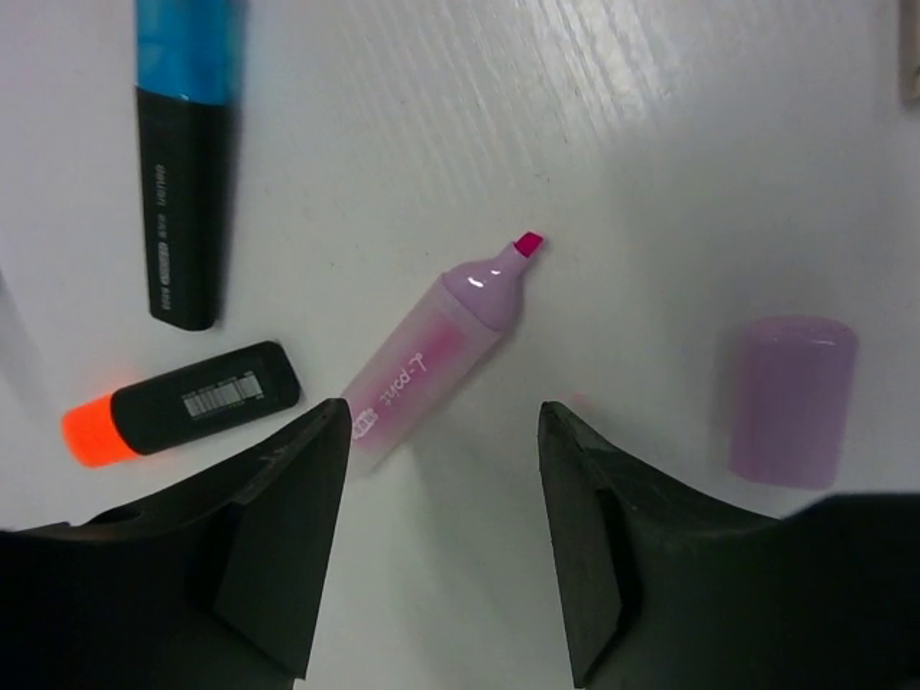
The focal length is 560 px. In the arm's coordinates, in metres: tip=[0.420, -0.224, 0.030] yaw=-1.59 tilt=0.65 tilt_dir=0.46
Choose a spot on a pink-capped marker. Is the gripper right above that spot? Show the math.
Pink-capped marker: at (470, 308)
Going straight down, the gripper lands at: (470, 382)
Error right in the image ≈ 0.004 m
Error up in the image ≈ 0.026 m
Image right, in the arm's axes = (cos(yaw), sin(yaw)) = (cos(-1.59), sin(-1.59)) = (-0.019, -1.000)
Image up, in the arm's axes = (-sin(yaw), cos(yaw)) = (1.000, -0.019)
Move = error right × image right + error up × image up = 0.004 × (-0.019, -1.000) + 0.026 × (1.000, -0.019) = (0.026, -0.004) m
Target = tip + move = (0.420, -0.224) + (0.026, -0.004) = (0.446, -0.228) m
Distance to move = √(0.026² + (-0.004)²) = 0.026 m
Lined up (within 0.02 m)? 0.026 ≥ 0.02, so no
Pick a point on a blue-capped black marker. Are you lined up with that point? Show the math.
Blue-capped black marker: at (187, 36)
Going straight down, the gripper lands at: (470, 382)
Error right in the image ≈ -0.073 m
Error up in the image ≈ 0.097 m
Image right, in the arm's axes = (cos(yaw), sin(yaw)) = (cos(-1.59), sin(-1.59)) = (-0.019, -1.000)
Image up, in the arm's axes = (-sin(yaw), cos(yaw)) = (1.000, -0.019)
Move = error right × image right + error up × image up = -0.073 × (-0.019, -1.000) + 0.097 × (1.000, -0.019) = (0.098, 0.071) m
Target = tip + move = (0.420, -0.224) + (0.098, 0.071) = (0.518, -0.153) m
Distance to move = √(0.098² + 0.071²) = 0.121 m
Lined up (within 0.02 m)? 0.121 ≥ 0.02, so no
